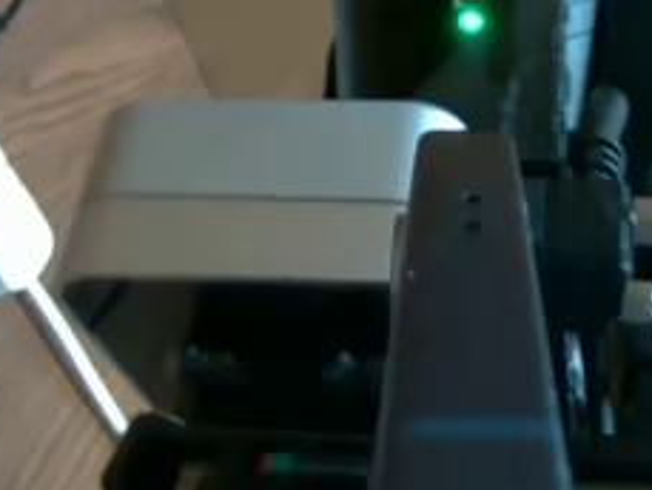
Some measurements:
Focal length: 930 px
### How far apart, point to point, are the spot at pixel <576, 24> and the spot at pixel <35, 118>? In millimetres, please. No need to be exact. Tell me briefly.
Straight line: 507 millimetres.

### whether the spot at pixel <422, 320> is farther from the viewer than the spot at pixel <24, 317>
No.

### Okay, the spot at pixel <35, 118> versus the spot at pixel <439, 294>: which one's closer to the camera? Tell me briefly.
I'd say the spot at pixel <439, 294>.

### Tell me the distance between the spot at pixel <422, 320> and the spot at pixel <428, 357>. In millimetres, please. No need to be exact. Tell me briefly.
Looks like 5 millimetres.

### The spot at pixel <428, 357> or the spot at pixel <576, 24>: which one is farther away from the camera? Tell me briefly.
The spot at pixel <576, 24> is the farther one.

### depth from camera for the spot at pixel <425, 303>
In millimetres, please. No need to be exact. Tell me briefly.
Around 90 millimetres.

